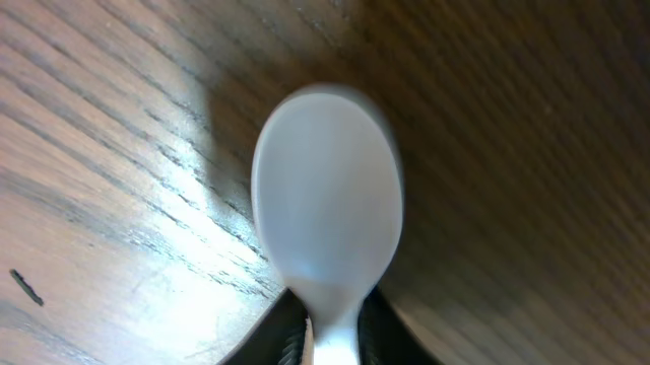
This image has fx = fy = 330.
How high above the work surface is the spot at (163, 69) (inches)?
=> 0.0
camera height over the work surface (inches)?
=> 2.7
